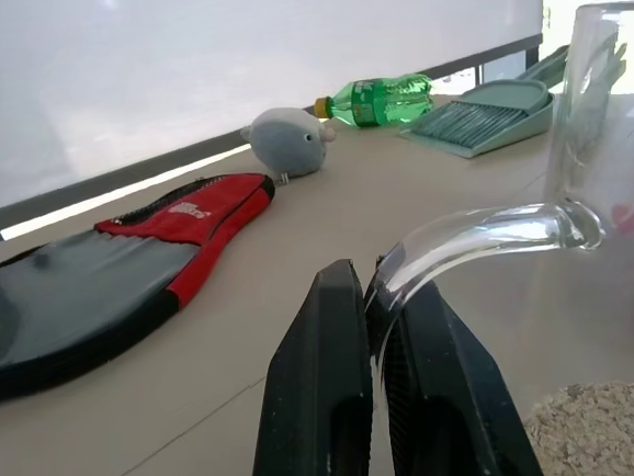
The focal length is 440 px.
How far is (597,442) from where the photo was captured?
0.436ft

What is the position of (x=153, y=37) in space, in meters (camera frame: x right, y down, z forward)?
(-0.245, -0.300, 0.648)

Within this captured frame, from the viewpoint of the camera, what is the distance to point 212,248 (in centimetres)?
30.6

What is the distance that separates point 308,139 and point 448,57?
0.806 metres

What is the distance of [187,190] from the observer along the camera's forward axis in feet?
1.350

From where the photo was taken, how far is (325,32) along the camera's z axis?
0.835 meters

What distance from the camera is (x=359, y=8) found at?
0.873 m

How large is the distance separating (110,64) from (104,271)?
45.5 cm

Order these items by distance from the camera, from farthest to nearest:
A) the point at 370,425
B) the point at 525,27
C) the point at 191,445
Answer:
the point at 525,27 → the point at 191,445 → the point at 370,425

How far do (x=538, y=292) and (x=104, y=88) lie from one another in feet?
2.091

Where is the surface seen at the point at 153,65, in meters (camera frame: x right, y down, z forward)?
(-0.248, -0.262, 0.656)

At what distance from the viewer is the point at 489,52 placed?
1.181 meters

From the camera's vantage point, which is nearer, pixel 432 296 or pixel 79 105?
pixel 432 296

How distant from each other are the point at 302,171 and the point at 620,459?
364 millimetres

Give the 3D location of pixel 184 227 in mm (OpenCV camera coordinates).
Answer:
(-100, -8, 330)

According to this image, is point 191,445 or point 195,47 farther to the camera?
point 195,47

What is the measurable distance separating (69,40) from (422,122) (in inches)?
19.14

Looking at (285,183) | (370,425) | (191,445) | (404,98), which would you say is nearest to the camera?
(370,425)

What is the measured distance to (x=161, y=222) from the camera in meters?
0.343

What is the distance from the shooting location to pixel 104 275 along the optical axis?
0.941ft

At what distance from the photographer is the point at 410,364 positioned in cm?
6.4

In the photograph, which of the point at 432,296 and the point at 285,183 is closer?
the point at 432,296

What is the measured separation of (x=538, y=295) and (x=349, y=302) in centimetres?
15.7
